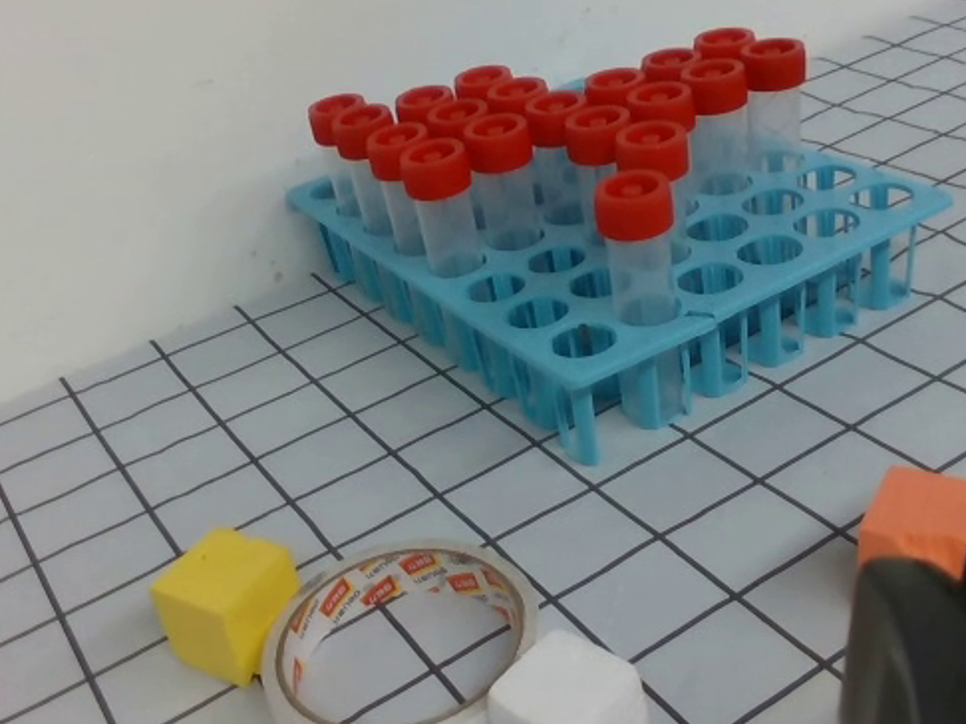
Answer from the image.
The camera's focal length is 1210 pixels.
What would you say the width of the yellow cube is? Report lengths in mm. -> about 40 mm
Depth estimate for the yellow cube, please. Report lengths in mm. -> about 401 mm
